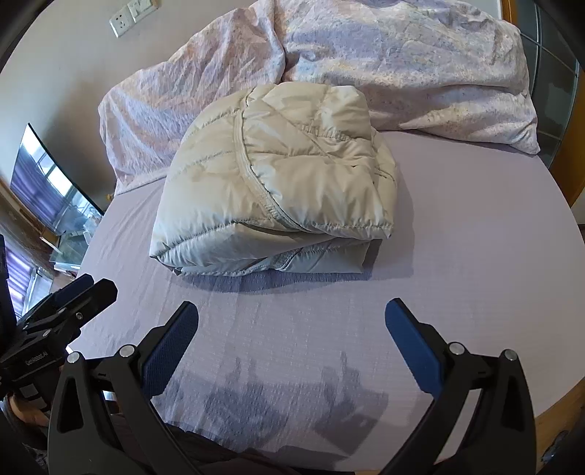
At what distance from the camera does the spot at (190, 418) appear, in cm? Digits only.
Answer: 18.8
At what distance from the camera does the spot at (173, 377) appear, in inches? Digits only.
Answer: 8.7
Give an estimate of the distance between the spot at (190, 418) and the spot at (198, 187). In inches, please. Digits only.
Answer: 10.8
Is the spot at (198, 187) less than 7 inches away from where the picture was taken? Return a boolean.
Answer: false
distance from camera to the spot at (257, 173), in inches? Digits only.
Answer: 7.7
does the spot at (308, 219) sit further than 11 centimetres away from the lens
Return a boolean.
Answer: true
